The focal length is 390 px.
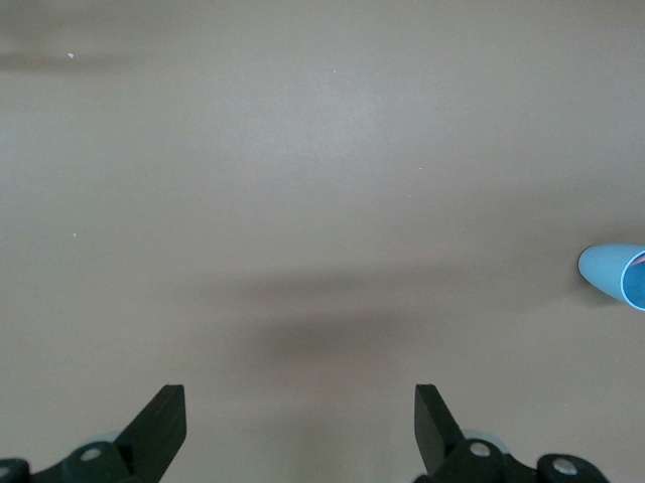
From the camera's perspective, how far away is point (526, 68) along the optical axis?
51.6 cm

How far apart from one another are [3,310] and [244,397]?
38.8 centimetres

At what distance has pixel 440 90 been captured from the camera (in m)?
0.523

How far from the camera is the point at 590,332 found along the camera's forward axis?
0.586 meters

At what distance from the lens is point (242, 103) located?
1.735ft

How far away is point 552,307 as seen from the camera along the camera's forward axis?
57.9 cm

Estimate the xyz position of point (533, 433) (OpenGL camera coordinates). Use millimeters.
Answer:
(332, -299, -617)

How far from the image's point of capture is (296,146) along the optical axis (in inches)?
21.23

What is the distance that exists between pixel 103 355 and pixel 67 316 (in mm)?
80

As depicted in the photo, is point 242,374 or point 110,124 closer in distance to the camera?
point 110,124

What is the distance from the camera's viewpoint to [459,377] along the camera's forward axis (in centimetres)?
60.0

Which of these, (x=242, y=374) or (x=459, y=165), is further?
(x=242, y=374)

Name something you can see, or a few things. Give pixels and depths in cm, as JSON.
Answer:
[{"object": "blue cup", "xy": [613, 273], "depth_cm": 49.3}]

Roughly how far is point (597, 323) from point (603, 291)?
0.076 meters

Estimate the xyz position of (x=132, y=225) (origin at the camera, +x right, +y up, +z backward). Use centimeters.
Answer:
(-27.9, 2.9, -56.1)

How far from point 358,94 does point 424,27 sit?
0.393ft

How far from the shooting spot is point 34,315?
58.8 centimetres

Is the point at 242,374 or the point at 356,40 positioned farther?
the point at 242,374
